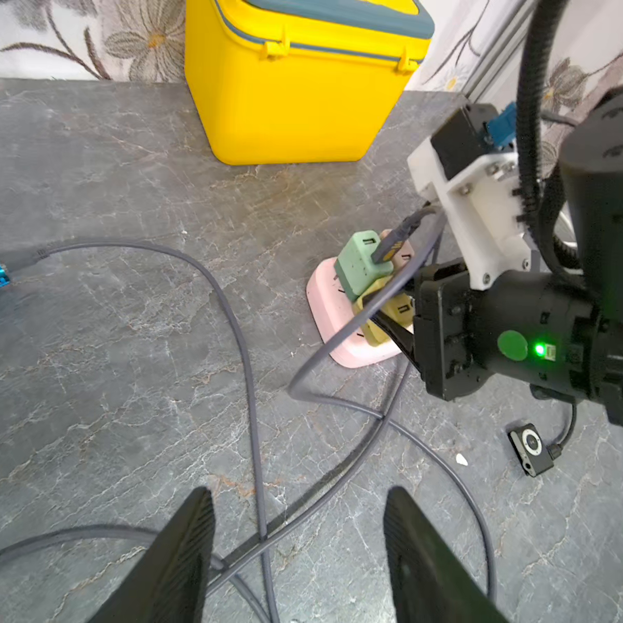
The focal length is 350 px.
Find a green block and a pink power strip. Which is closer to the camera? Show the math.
Green block: at (356, 271), depth ≈ 28.2 cm
Pink power strip: at (325, 293), depth ≈ 31.8 cm
Compare the depths: 28.2 < 31.8
Answer: green block
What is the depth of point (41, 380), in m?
0.238
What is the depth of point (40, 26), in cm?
34.7
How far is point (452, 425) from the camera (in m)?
0.334
